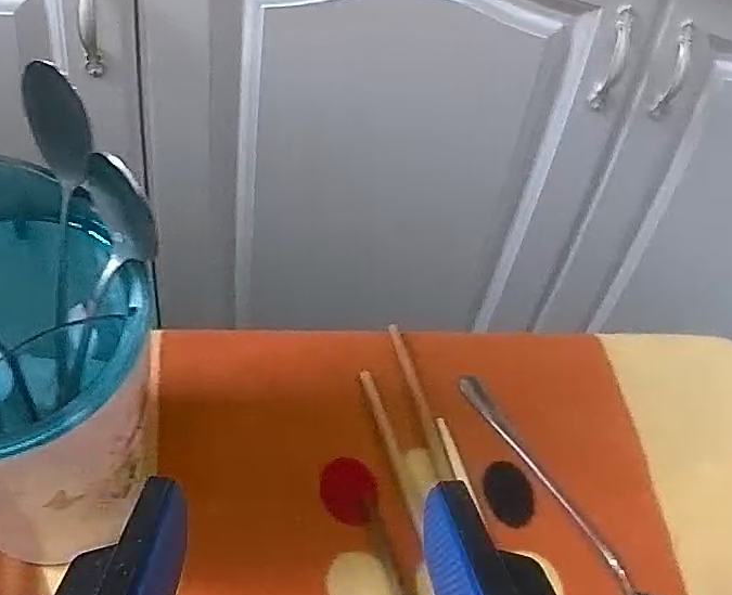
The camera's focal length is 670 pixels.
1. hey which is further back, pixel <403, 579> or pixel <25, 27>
pixel <25, 27>
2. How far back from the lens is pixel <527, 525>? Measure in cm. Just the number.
30.9
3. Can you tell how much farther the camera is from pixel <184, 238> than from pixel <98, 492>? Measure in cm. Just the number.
43.6
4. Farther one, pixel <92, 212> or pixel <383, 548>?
pixel <383, 548>
